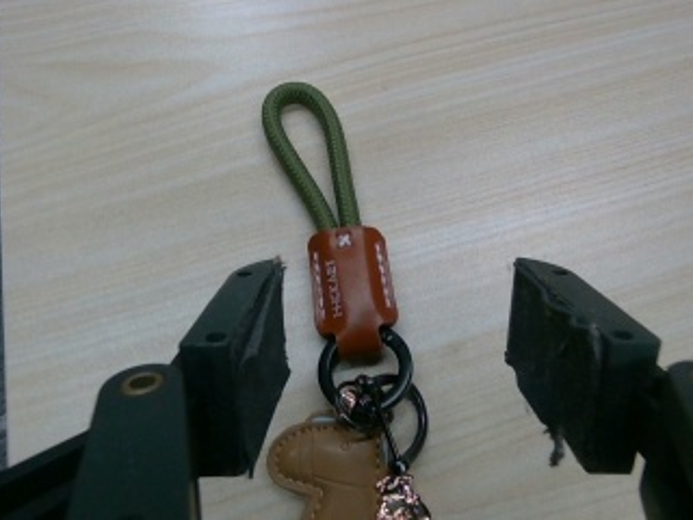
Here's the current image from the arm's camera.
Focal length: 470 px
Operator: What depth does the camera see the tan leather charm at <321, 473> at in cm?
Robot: approximately 12.6 cm
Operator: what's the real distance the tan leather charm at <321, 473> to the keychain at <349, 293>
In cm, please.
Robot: approximately 5.1 cm
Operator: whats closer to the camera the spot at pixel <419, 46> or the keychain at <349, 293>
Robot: the keychain at <349, 293>
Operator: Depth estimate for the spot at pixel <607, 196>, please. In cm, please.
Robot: approximately 17.1 cm
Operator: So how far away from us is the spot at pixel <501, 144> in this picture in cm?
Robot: approximately 18.1 cm
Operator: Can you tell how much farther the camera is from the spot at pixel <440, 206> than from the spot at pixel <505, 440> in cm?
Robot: approximately 3.1 cm
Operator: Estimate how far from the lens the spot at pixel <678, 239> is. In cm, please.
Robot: approximately 16.4 cm
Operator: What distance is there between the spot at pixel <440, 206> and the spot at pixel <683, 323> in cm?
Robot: approximately 8.9 cm
